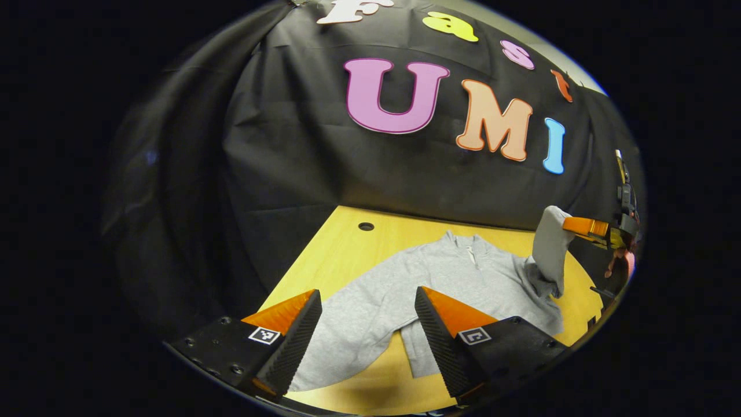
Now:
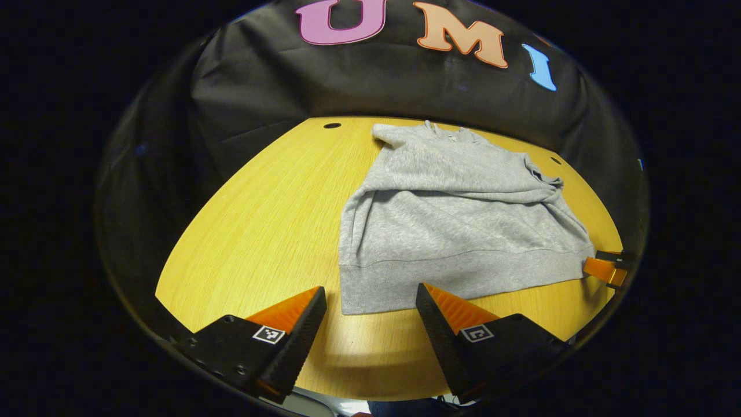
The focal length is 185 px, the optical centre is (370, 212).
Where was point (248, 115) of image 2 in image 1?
[281, 191]
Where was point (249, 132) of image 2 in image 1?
[279, 208]
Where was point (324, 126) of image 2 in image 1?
[359, 225]
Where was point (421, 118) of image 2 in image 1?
[441, 220]
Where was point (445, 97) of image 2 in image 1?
[466, 200]
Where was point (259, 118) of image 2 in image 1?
[292, 197]
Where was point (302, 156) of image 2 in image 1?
[354, 268]
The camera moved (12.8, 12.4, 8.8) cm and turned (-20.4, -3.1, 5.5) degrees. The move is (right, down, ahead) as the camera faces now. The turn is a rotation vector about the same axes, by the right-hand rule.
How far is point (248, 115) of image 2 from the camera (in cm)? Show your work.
In image 1: (281, 191)
Lens distortion: too large to triangulate
Estimated depth ≈ 45.8 cm
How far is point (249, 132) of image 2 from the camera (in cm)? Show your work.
In image 1: (279, 208)
Lens distortion: too large to triangulate
Estimated depth ≈ 50.2 cm
